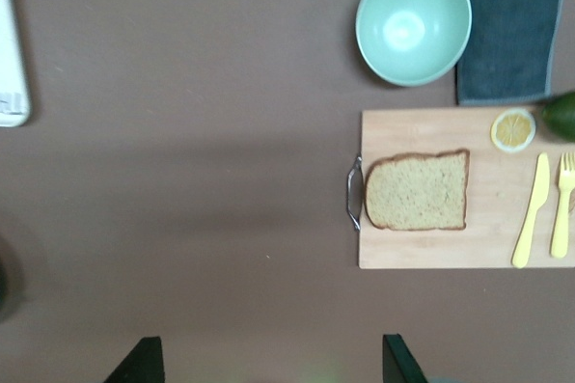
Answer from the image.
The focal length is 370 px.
Q: For alignment with the bread located at (415, 191), is a left correction of the hand required? Reply YES or NO.
A: NO
Q: I want to know how far the bread located at (415, 191) is from the camera. Give it in cm. Round it. Say it as you would aloud.
A: fifty-two centimetres
